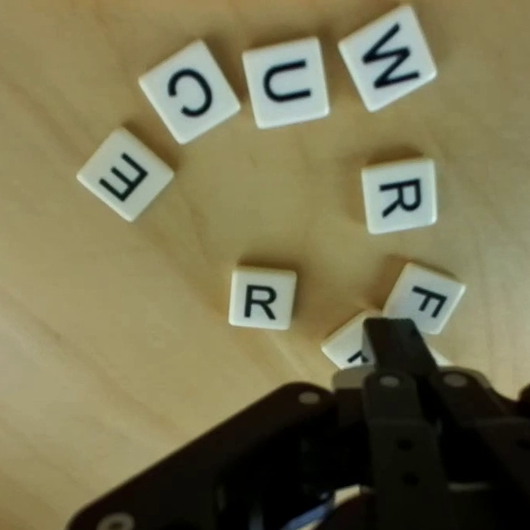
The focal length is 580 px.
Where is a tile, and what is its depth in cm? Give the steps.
Position in the image: (185, 87)
Edges: (158, 112), (222, 73)
Size in pixels = √((222 - 158)² + (112 - 73)²) = 75 px
Actual size ≈ 1.9 cm
Distance from the camera = focal length · actual size / size in pixels = 580 · 1.9 / 75 = 14.7 cm
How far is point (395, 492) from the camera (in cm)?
8.5
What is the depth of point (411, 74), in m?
0.141
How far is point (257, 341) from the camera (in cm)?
17.9
